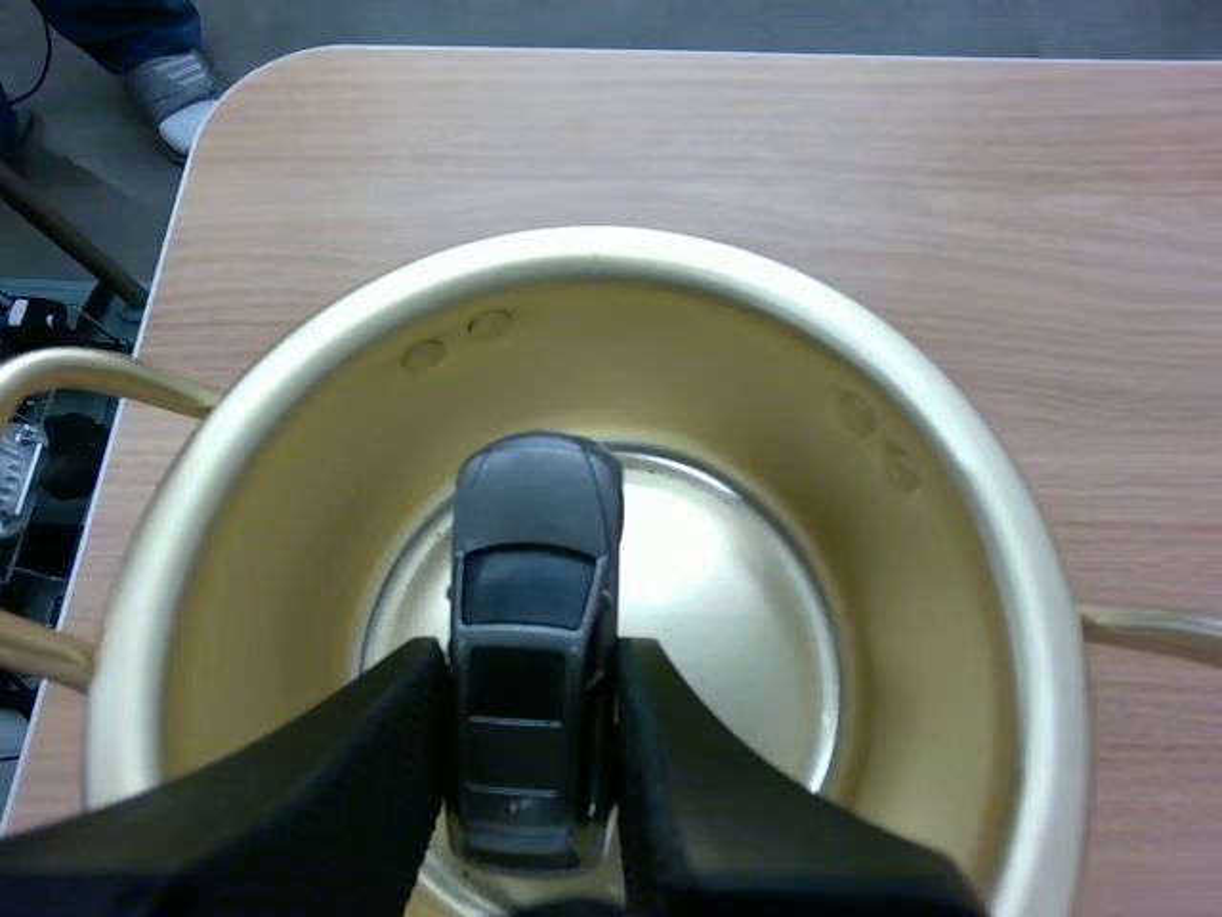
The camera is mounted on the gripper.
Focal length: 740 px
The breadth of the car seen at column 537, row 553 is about 1 inch.
